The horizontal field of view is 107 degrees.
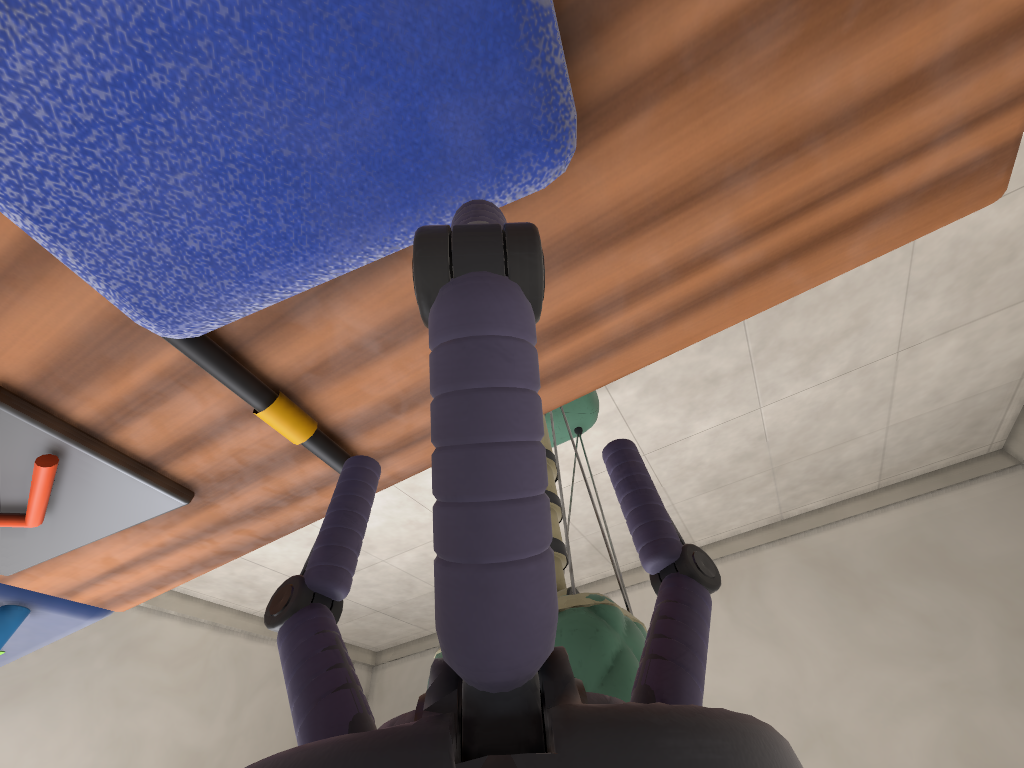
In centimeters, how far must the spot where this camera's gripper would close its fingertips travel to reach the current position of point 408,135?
11.6

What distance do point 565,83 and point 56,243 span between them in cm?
23.6

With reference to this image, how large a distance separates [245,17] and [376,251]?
0.289ft

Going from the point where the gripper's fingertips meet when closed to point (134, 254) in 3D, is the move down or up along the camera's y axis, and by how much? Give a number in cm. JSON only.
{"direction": "up", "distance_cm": 6.5}

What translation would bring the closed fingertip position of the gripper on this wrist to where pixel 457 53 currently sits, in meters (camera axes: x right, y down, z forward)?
(-0.013, -0.128, 0.009)

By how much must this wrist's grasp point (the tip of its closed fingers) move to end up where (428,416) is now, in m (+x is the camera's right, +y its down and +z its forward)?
(-0.064, 0.023, 0.195)

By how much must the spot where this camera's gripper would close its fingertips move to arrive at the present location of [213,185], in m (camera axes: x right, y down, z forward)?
(-0.119, -0.090, 0.029)

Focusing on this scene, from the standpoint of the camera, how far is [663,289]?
0.27 m

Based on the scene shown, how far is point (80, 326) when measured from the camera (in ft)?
0.81

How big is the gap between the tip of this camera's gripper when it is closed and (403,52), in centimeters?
13.2

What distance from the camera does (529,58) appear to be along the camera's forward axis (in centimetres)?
14.5

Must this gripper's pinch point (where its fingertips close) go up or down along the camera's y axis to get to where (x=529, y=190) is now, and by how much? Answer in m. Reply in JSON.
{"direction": "up", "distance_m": 0.099}

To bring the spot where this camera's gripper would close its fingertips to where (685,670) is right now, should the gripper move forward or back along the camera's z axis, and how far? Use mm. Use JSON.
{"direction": "back", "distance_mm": 49}

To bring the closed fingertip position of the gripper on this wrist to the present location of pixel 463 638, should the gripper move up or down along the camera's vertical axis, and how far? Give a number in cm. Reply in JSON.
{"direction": "down", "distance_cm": 1.9}

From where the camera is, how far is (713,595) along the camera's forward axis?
214.9cm

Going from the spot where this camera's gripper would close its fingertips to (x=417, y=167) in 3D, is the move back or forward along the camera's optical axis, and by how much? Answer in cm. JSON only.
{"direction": "forward", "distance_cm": 3.1}

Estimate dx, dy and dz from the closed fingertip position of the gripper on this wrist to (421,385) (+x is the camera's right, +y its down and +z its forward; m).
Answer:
(-0.065, -0.004, 0.172)

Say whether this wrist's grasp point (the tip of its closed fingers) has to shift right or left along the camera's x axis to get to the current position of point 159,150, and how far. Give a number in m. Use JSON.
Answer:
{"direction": "left", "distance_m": 0.133}

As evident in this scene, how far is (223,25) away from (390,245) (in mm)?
89

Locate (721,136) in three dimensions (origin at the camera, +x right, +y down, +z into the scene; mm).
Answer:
(116, -137, 210)
